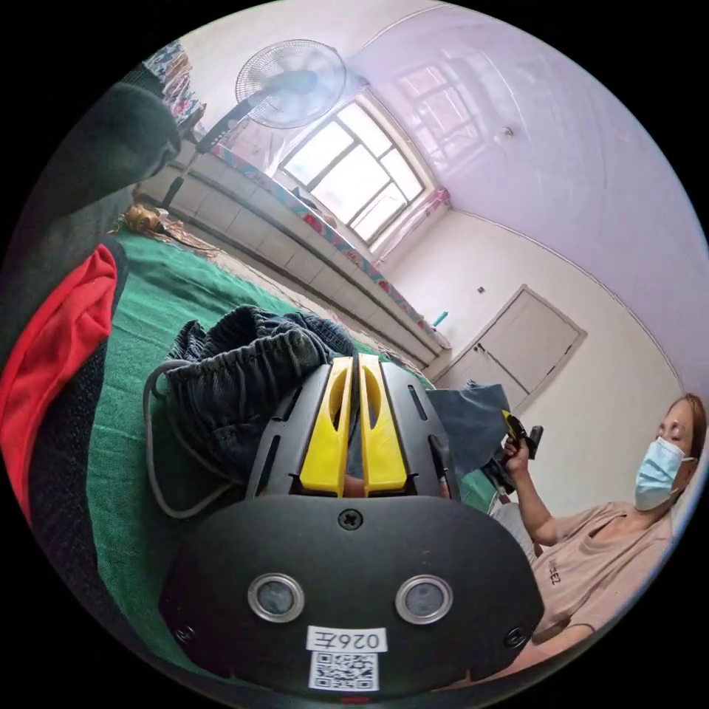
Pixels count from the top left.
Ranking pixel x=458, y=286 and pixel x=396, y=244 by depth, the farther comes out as pixel x=396, y=244.
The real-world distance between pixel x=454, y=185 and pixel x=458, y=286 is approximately 2.02 meters.
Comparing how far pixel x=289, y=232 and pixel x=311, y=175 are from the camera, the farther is pixel x=311, y=175.
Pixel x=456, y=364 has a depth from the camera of 2.74 meters.
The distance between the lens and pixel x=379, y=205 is 3.23 meters.
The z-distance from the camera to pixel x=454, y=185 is 2.75 meters.
